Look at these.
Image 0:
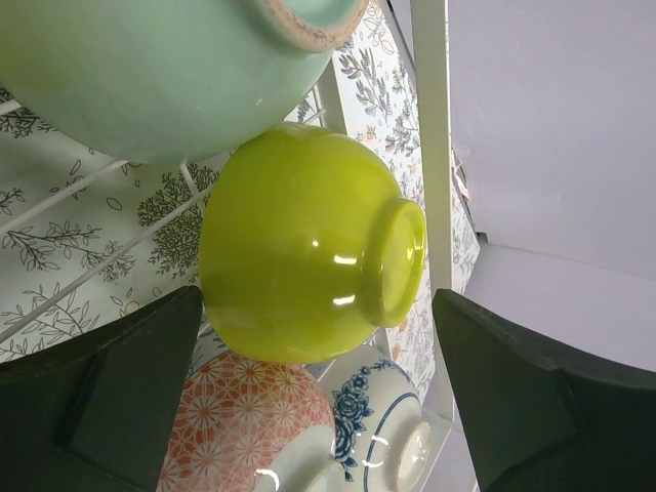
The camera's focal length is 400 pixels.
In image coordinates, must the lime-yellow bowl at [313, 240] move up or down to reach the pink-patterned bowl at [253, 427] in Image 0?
down
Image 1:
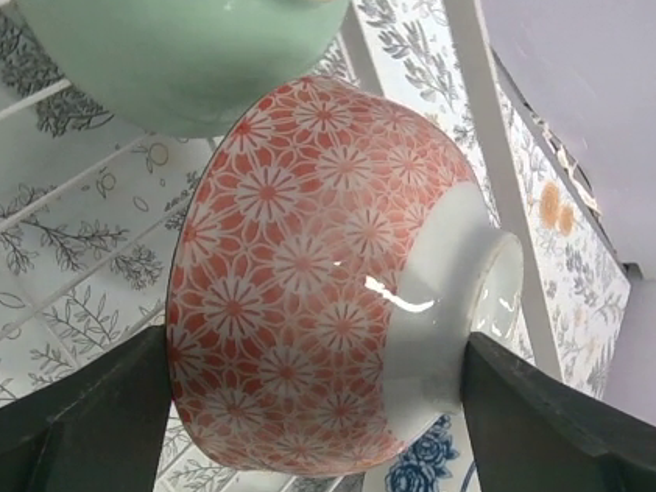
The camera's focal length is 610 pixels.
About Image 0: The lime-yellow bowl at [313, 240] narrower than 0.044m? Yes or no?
no
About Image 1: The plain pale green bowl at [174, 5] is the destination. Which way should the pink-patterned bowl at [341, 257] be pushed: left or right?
left
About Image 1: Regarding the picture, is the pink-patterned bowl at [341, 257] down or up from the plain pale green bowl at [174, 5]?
down
